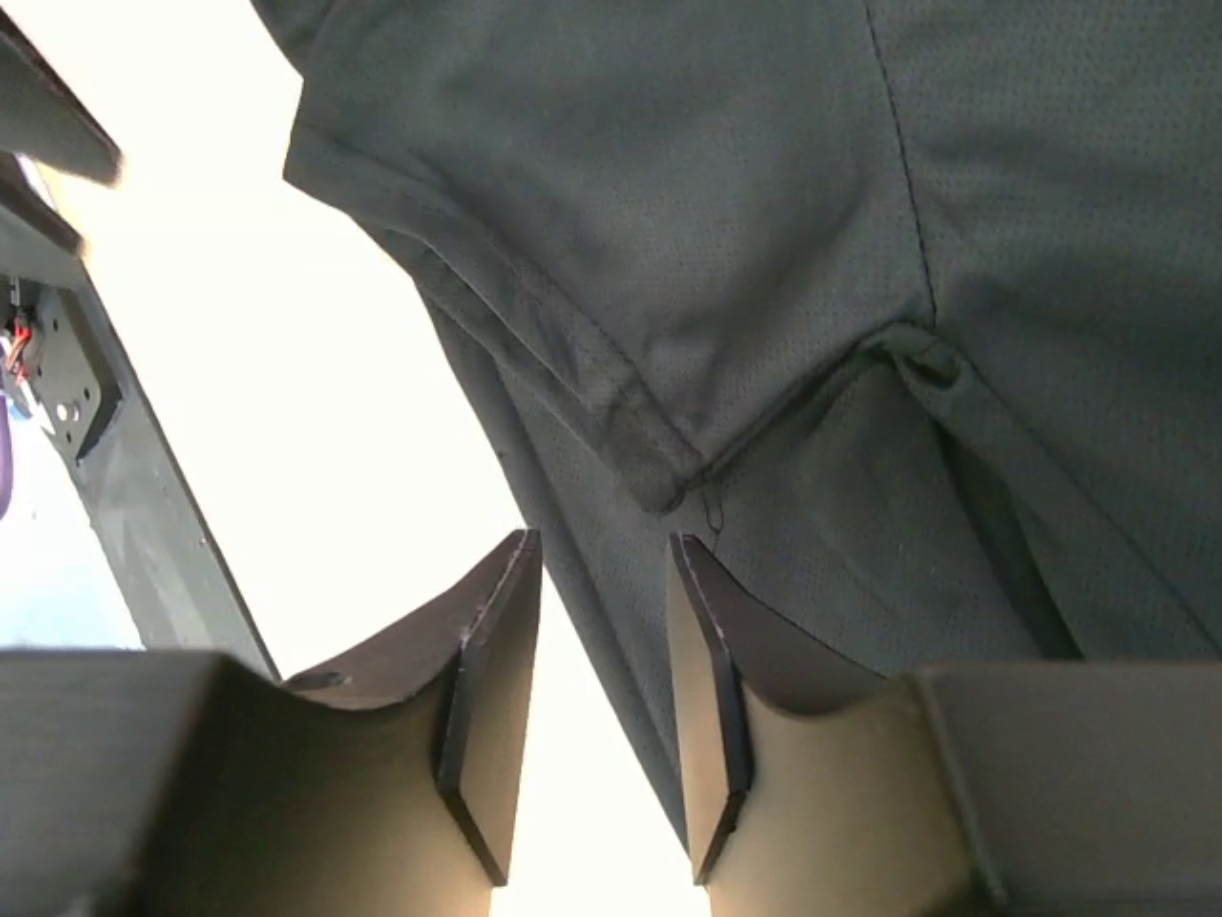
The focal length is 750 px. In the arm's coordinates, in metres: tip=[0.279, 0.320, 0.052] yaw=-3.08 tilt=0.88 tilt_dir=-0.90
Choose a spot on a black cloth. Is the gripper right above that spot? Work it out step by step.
Black cloth: at (833, 287)
Spot straight below the gripper: (685, 511)
Gap right in the image ~ 0.033 m
Gap up in the image ~ 0.051 m
Image right, in the arm's axes = (cos(yaw), sin(yaw)) = (cos(-3.08), sin(-3.08)) = (-0.998, -0.062)
Image up, in the arm's axes = (-sin(yaw), cos(yaw)) = (0.062, -0.998)
Move = gap right * image right + gap up * image up = 0.033 * (-0.998, -0.062) + 0.051 * (0.062, -0.998) = (-0.030, -0.053) m
Target = tip + move = (0.279, 0.320) + (-0.030, -0.053) = (0.249, 0.267) m
Distance to move = sqrt((-0.030)**2 + (-0.053)**2) = 0.061 m
Lined up (within 0.02 m)? 0.061 >= 0.02, so no
